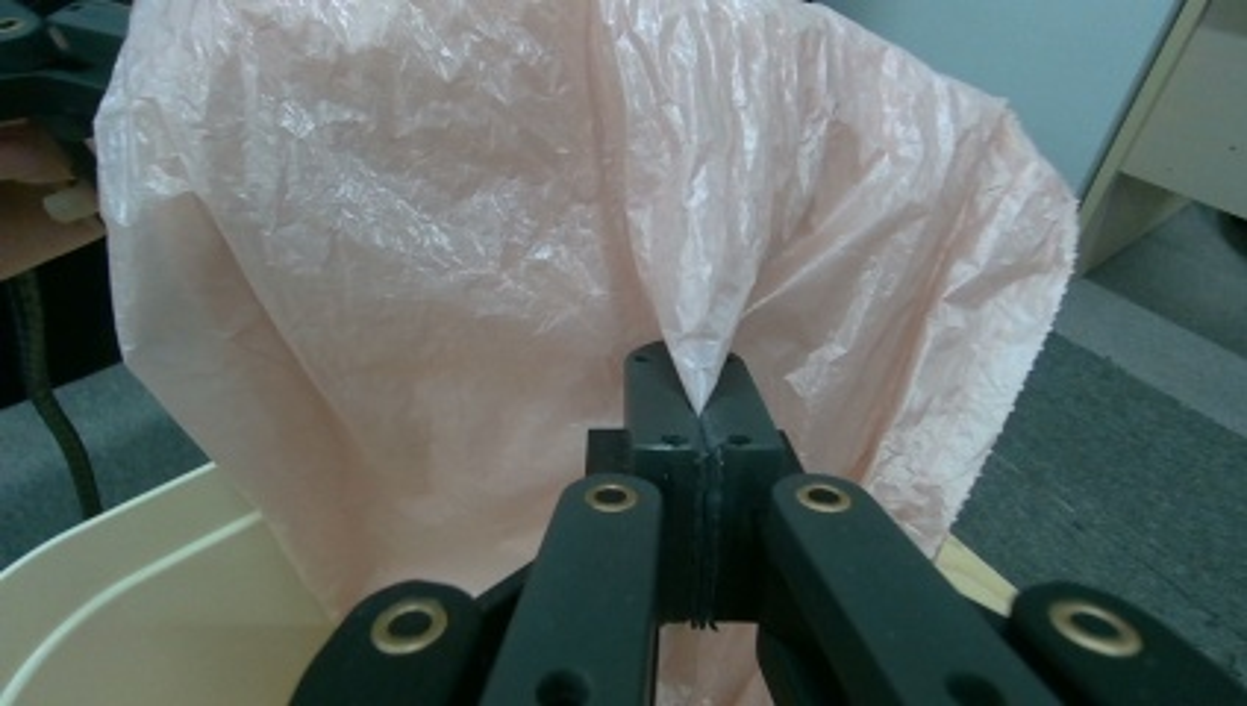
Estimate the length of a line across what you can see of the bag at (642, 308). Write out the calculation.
True size ≈ 16.2 cm
Opposite edges: (116, 308), (1057, 308)
Size in pixels = 1057 − 116 = 941 px
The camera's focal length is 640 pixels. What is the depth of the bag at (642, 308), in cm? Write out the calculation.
Distance = focal length × true size / size in pixels = 640 × 16.2 / 941 = 11.0 cm
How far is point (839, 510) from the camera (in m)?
0.068
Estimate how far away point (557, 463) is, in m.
0.141
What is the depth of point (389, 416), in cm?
14.6
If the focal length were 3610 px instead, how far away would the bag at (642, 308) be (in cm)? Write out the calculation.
Distance = focal length × true size / size in pixels = 3610 × 16.2 / 941 = 62.1 cm
